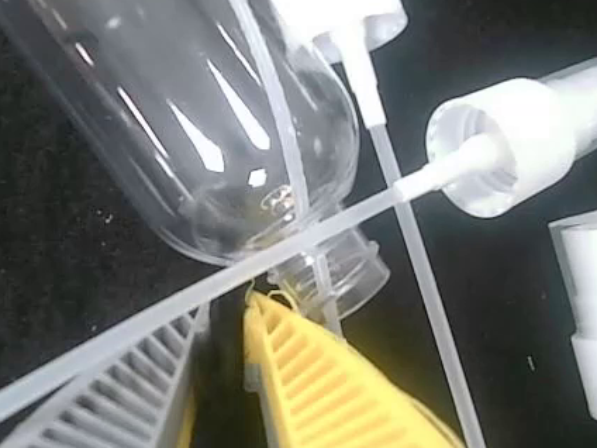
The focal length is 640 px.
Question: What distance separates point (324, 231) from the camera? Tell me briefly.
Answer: It's roughly 11.3 cm from the lens.

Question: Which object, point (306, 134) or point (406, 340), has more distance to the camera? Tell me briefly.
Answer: Point (406, 340) is deeper.

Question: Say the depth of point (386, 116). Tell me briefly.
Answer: Point (386, 116) sits about 14.3 cm away.

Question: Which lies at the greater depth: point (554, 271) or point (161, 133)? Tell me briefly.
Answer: Point (554, 271), by depth.

